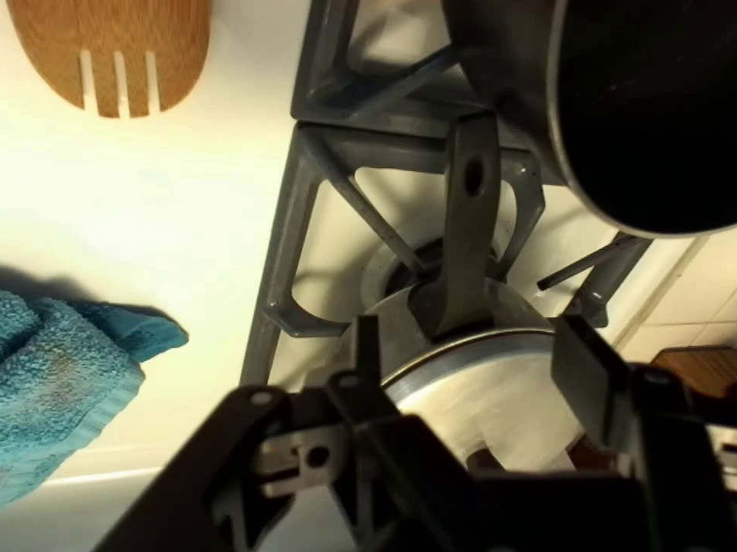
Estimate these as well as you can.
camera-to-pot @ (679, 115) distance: 253 millimetres
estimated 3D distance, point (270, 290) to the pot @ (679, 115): 216 millimetres
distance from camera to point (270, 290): 309 millimetres
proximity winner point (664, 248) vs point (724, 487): Point (724, 487)
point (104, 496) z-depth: 370 millimetres
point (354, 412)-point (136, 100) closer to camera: Point (354, 412)
